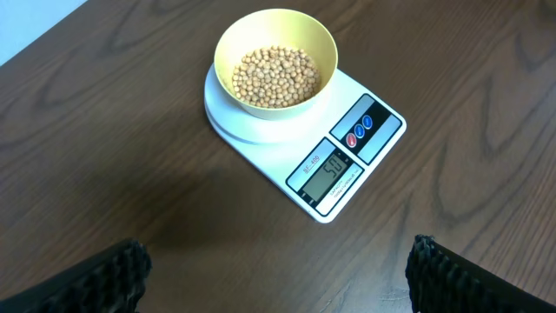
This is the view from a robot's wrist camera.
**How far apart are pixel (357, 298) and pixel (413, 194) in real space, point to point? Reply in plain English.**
From pixel (357, 298) to pixel (413, 194) it is 0.122 metres.

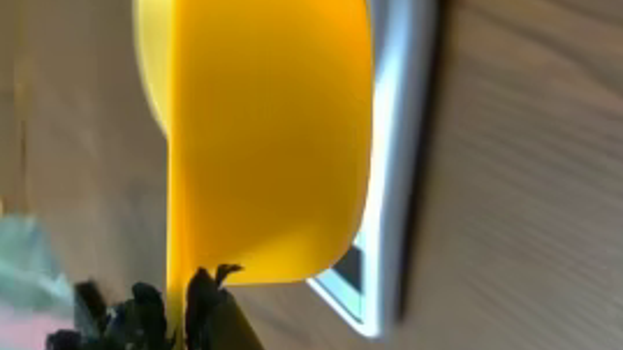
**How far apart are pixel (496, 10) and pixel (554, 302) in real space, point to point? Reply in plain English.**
From pixel (496, 10) to pixel (554, 302) it is 0.105 metres.

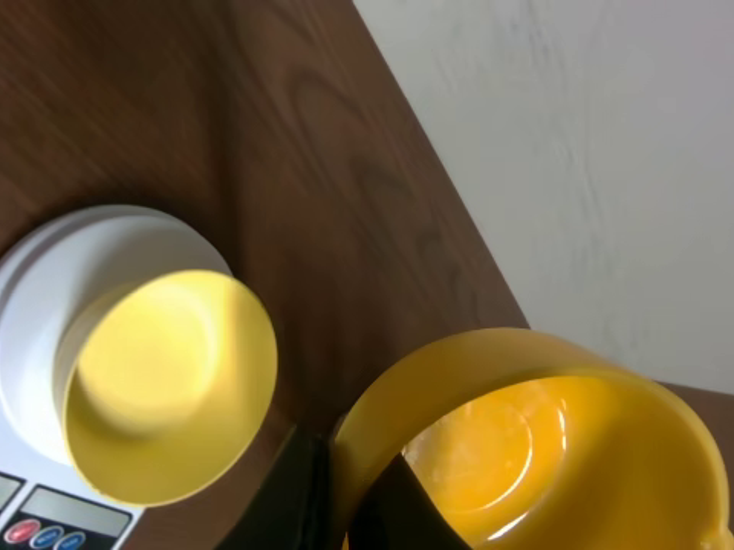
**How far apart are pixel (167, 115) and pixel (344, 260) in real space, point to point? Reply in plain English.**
From pixel (167, 115) to pixel (344, 260) it is 0.206 metres.

